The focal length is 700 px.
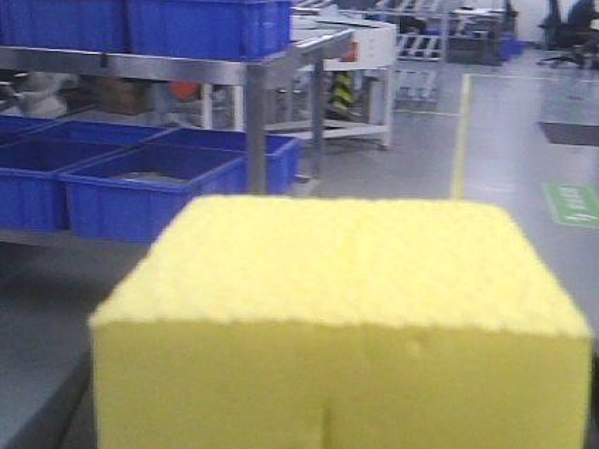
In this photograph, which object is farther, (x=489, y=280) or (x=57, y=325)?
(x=57, y=325)

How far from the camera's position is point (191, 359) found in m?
0.071

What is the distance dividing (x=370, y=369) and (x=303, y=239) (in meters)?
0.024

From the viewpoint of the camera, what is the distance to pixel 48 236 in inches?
76.63

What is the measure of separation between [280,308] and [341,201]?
4.2cm

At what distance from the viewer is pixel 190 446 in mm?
74

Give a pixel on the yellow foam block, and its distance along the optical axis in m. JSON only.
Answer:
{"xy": [339, 369], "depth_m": 0.070}

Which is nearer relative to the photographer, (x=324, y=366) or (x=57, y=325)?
(x=324, y=366)

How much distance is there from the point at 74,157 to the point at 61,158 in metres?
0.043

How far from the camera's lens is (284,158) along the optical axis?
228.2 centimetres

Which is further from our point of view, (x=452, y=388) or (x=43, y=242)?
(x=43, y=242)

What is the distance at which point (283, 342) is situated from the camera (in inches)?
2.76

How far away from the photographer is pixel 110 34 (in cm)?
186.1

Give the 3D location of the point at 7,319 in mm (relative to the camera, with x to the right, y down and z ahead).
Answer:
(-911, 297, 2286)

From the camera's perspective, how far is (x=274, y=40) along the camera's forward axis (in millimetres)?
1976

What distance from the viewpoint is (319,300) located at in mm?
74

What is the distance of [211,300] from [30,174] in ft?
6.424

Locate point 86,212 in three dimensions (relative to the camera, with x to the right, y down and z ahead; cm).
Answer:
(-56.1, -3.4, 189.7)
